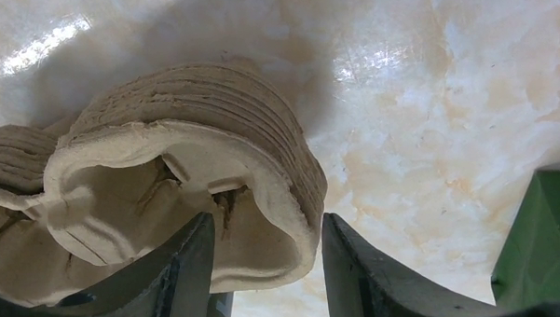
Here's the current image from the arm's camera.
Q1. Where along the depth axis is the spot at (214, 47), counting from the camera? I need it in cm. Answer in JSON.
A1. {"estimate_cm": 19.6}

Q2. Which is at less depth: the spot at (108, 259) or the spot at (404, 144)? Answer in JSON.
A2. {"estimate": "spot at (108, 259)"}

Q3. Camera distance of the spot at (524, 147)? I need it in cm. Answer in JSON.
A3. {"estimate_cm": 21.1}

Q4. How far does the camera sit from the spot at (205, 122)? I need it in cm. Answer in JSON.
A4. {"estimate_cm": 12.9}

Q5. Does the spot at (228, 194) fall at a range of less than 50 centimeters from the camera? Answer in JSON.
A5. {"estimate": true}

